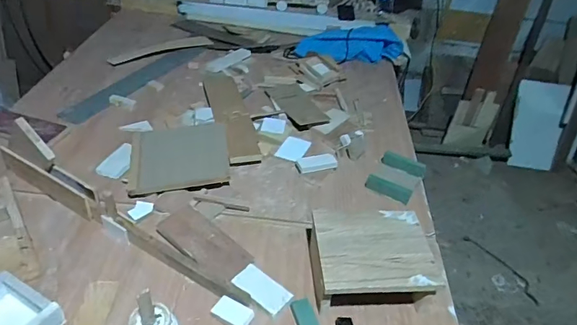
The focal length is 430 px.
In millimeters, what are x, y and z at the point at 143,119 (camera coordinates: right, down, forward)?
(-431, -128, 1279)

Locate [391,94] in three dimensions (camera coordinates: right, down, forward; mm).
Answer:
(354, -232, 1478)

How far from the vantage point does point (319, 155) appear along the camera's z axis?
1166 millimetres

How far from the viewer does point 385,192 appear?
1.106 meters

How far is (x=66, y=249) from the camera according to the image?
2.941ft

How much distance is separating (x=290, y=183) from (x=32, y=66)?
213.1 centimetres

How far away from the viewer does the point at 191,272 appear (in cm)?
84.9

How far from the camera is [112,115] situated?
126.2 cm

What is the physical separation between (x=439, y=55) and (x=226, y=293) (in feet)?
6.871

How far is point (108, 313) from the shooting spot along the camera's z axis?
79.3 centimetres

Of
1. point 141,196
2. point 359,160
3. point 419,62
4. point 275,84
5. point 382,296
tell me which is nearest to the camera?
point 382,296

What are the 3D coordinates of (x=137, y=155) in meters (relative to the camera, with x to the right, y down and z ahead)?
(-0.376, -0.017, 1.066)

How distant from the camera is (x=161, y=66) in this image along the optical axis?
1502 mm

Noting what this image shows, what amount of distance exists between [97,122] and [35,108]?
0.254 m

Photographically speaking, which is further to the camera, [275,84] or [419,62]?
[419,62]

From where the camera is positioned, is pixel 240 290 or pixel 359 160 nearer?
pixel 240 290

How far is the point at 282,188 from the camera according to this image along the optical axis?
1.085 metres

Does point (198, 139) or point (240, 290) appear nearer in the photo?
point (240, 290)

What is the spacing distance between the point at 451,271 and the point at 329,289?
127.8 cm

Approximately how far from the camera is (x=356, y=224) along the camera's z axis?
2.828 ft

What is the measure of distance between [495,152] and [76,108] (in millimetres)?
2185

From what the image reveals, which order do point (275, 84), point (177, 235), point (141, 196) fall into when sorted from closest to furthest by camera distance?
1. point (177, 235)
2. point (141, 196)
3. point (275, 84)

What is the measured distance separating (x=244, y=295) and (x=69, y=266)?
0.364 meters
